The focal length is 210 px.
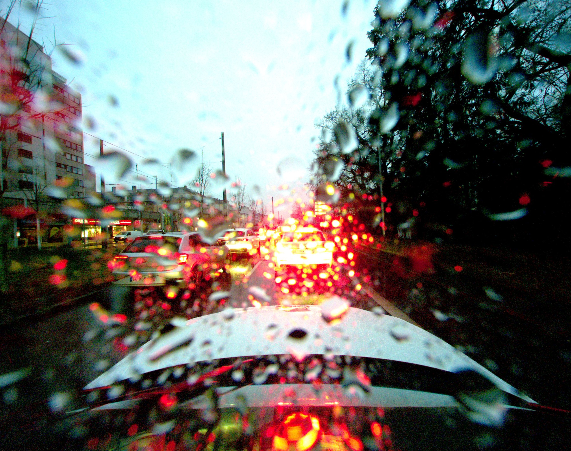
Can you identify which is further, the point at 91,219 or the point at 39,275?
the point at 91,219

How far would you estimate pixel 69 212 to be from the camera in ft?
102

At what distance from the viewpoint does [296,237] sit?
20.6 feet

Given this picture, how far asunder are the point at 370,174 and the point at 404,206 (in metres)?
3.25

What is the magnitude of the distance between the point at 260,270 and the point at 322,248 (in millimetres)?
1898

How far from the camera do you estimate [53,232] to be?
3318 cm

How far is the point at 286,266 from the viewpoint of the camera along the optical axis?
20.2 ft

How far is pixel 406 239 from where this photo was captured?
8591 mm

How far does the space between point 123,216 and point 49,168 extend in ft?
49.1

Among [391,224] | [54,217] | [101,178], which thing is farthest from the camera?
[54,217]

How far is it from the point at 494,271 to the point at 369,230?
12404 mm

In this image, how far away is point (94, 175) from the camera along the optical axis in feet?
205

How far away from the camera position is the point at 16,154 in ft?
15.0

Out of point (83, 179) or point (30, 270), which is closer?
point (30, 270)

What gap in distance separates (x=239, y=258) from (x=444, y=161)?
918cm

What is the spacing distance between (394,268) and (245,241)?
22.1 feet

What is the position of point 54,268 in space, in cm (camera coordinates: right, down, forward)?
(-895, 166, 812)

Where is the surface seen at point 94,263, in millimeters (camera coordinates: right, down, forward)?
(-8477, 1682, 9267)

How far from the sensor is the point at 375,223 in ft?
50.7

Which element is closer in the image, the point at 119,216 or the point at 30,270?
the point at 30,270

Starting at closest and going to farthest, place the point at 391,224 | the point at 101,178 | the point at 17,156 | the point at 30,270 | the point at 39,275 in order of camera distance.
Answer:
the point at 17,156 < the point at 39,275 < the point at 30,270 < the point at 391,224 < the point at 101,178

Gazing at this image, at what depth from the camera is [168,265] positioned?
4501 millimetres

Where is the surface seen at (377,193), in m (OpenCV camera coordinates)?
(5.96, -2.04, 14.49)
